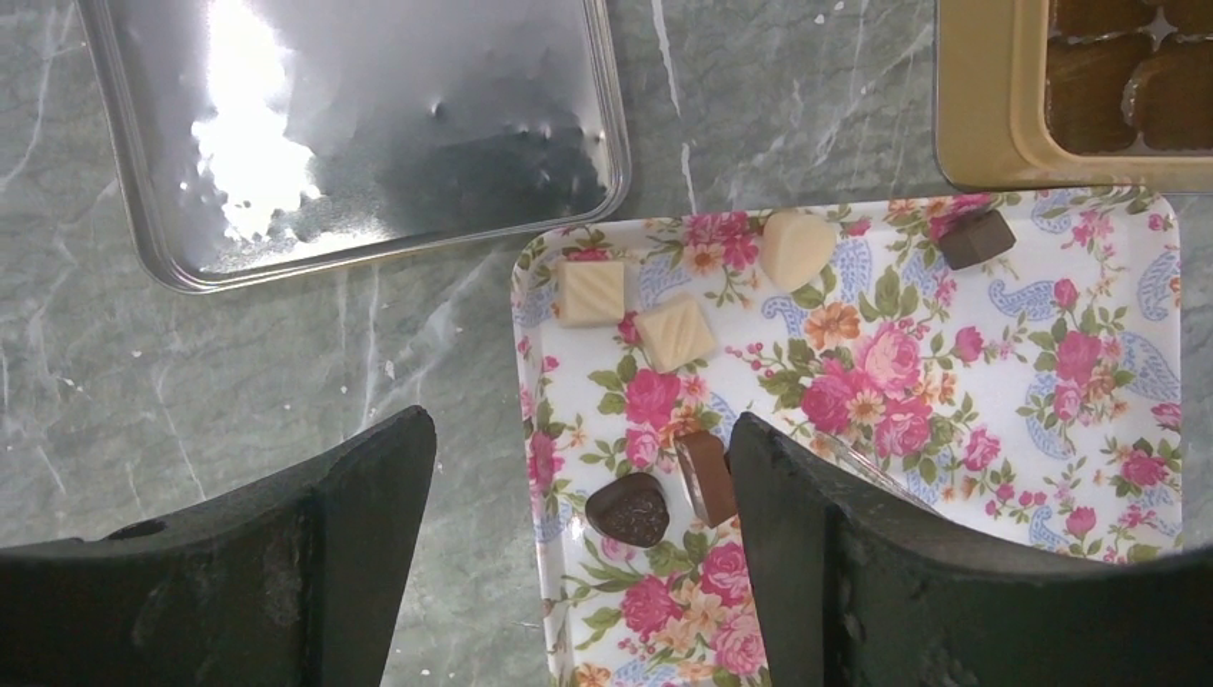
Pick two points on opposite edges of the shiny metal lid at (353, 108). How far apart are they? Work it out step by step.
Real span ≈ 19.4 cm
Edge pixels: (115, 150), (613, 63)
Apparent span = sqrt((613 - 115)^2 + (150 - 63)^2) = 506 px
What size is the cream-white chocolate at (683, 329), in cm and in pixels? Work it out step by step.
Real span ≈ 2.8 cm
Edge pixels: (643, 347), (706, 319)
Apparent span = sqrt((706 - 643)^2 + (347 - 319)^2) = 69 px
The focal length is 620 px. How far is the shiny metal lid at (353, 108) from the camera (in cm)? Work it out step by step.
Distance = focal length * real span / apparent span = 620 * 19.4 / 506 = 23.8 cm
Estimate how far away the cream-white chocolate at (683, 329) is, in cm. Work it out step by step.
Distance = focal length * real span / apparent span = 620 * 2.8 / 69 = 25.2 cm
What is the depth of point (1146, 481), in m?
0.29
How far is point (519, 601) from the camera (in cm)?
26.5
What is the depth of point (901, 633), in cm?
6.3
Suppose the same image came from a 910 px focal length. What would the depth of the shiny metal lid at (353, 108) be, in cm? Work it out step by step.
Distance = focal length * real span / apparent span = 910 * 19.4 / 506 = 34.9 cm
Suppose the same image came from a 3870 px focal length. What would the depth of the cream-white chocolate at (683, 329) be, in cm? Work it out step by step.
Distance = focal length * real span / apparent span = 3870 * 2.8 / 69 = 157.0 cm
